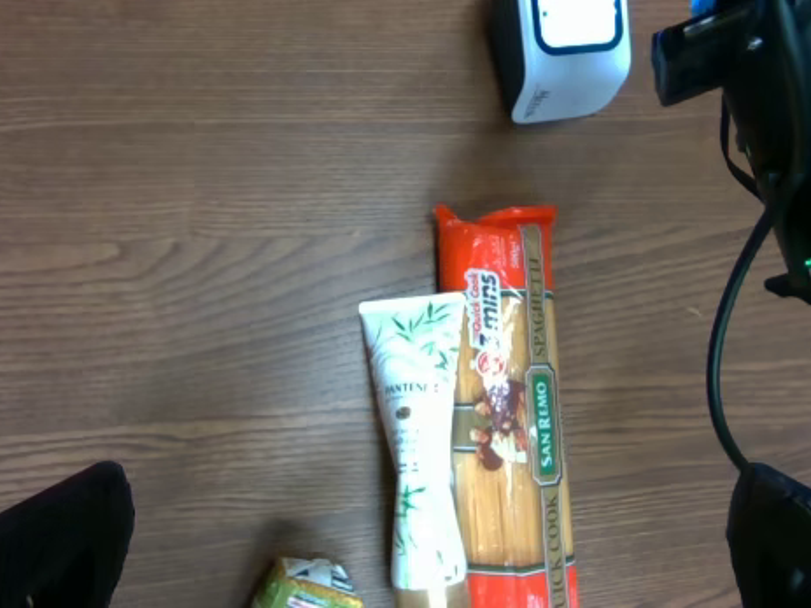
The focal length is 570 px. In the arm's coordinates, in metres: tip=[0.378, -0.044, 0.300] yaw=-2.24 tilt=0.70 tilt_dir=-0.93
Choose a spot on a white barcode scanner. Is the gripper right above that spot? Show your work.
White barcode scanner: at (561, 14)
Going straight down, the gripper lands at: (322, 439)
Gap right in the picture ≈ 0.154 m
Gap up in the picture ≈ 0.302 m
Picture right, in the arm's axes = (cos(yaw), sin(yaw)) = (cos(-2.24), sin(-2.24)) = (-0.620, -0.784)
Picture up, in the arm's axes = (-sin(yaw), cos(yaw)) = (0.784, -0.620)
Move = gap right * picture right + gap up * picture up = 0.154 * (-0.620, -0.784) + 0.302 * (0.784, -0.620) = (0.141, -0.308) m
Target = tip + move = (0.378, -0.044) + (0.141, -0.308) = (0.519, -0.352) m
Distance to move = sqrt(0.141^2 + (-0.308)^2) = 0.339 m
Lined up (within 0.02 m)? 0.339 >= 0.02, so no
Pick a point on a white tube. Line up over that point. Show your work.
White tube: at (412, 326)
Going straight down, the gripper lands at: (322, 439)
Gap right in the picture ≈ 0.056 m
Gap up in the picture ≈ 0.075 m
Picture right, in the arm's axes = (cos(yaw), sin(yaw)) = (cos(-2.24), sin(-2.24)) = (-0.620, -0.784)
Picture up, in the arm's axes = (-sin(yaw), cos(yaw)) = (0.784, -0.620)
Move = gap right * picture right + gap up * picture up = 0.056 * (-0.620, -0.784) + 0.075 * (0.784, -0.620) = (0.024, -0.090) m
Target = tip + move = (0.378, -0.044) + (0.024, -0.090) = (0.402, -0.134) m
Distance to move = sqrt(0.024^2 + (-0.090)^2) = 0.093 m
Lined up already (within 0.02 m)? 0.093 >= 0.02, so no
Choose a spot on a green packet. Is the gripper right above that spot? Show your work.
Green packet: at (307, 582)
Going straight down, the gripper lands at: (322, 439)
Gap right in the picture ≈ -0.007 m
Gap up in the picture ≈ -0.082 m
Picture right, in the arm's axes = (cos(yaw), sin(yaw)) = (cos(-2.24), sin(-2.24)) = (-0.620, -0.784)
Picture up, in the arm's axes = (-sin(yaw), cos(yaw)) = (0.784, -0.620)
Move = gap right * picture right + gap up * picture up = -0.007 * (-0.620, -0.784) + (-0.082) * (0.784, -0.620) = (-0.060, 0.056) m
Target = tip + move = (0.378, -0.044) + (-0.060, 0.056) = (0.318, 0.012) m
Distance to move = sqrt((-0.060)^2 + 0.056^2) = 0.082 m
Lined up (within 0.02 m)? 0.082 >= 0.02, so no
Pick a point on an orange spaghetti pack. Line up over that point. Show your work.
Orange spaghetti pack: at (494, 249)
Going straight down, the gripper lands at: (322, 439)
Gap right in the picture ≈ 0.112 m
Gap up in the picture ≈ 0.131 m
Picture right, in the arm's axes = (cos(yaw), sin(yaw)) = (cos(-2.24), sin(-2.24)) = (-0.620, -0.784)
Picture up, in the arm's axes = (-sin(yaw), cos(yaw)) = (0.784, -0.620)
Move = gap right * picture right + gap up * picture up = 0.112 * (-0.620, -0.784) + 0.131 * (0.784, -0.620) = (0.033, -0.169) m
Target = tip + move = (0.378, -0.044) + (0.033, -0.169) = (0.411, -0.213) m
Distance to move = sqrt(0.033^2 + (-0.169)^2) = 0.172 m
Lined up already (within 0.02 m)? 0.172 >= 0.02, so no
